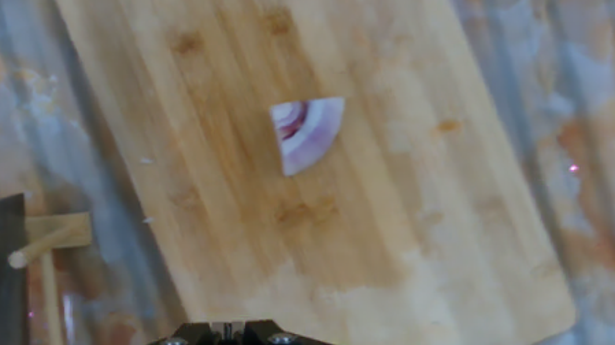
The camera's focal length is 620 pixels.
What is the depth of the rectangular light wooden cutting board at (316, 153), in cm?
40.4
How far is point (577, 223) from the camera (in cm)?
41.9
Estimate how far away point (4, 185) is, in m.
0.427
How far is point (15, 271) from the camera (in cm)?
38.9
